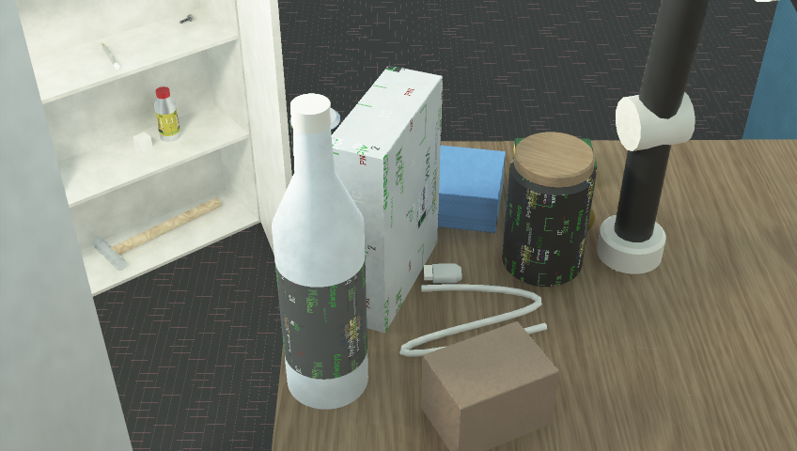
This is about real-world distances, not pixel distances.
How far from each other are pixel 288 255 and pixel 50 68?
53.08 inches

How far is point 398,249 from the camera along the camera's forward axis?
37.42 inches

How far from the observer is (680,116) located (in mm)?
940

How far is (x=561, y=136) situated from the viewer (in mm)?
993

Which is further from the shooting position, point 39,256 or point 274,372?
point 274,372

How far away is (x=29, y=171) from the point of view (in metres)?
1.171

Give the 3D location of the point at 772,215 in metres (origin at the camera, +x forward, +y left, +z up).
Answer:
(1.126, -0.425, 0.011)

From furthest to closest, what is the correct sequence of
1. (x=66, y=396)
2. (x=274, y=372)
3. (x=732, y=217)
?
(x=274, y=372)
(x=66, y=396)
(x=732, y=217)

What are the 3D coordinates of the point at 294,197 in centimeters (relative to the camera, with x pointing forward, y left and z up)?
(78.0, 8.2, 2.2)

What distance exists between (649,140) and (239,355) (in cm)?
128.0

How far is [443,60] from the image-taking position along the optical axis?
2.996m

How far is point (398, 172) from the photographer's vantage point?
894mm

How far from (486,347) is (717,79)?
228.2cm

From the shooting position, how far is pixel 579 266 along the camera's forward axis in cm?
103.1

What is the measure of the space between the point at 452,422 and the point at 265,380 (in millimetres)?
1196

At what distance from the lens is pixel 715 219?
1120 millimetres

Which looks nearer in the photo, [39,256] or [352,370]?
[352,370]
